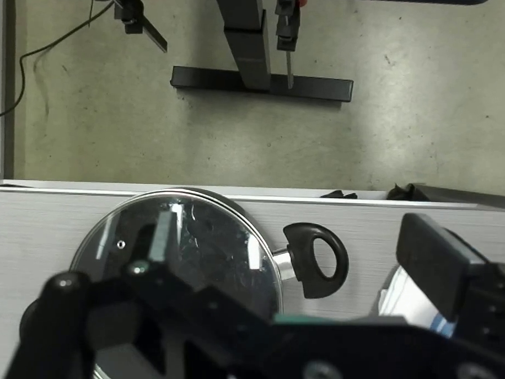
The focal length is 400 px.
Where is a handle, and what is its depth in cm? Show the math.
Position in the image: (319, 286)
Edges: (308, 222), (330, 294)
Apparent size = √((330 - 308)² + (294 - 222)²) = 75 px
True size ≈ 7.8 cm
Depth = focal length × true size / apparent size = 400 × 7.8 / 75 = 41.6 cm
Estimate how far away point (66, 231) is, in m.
0.585
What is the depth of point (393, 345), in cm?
9.0
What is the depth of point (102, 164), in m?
1.626
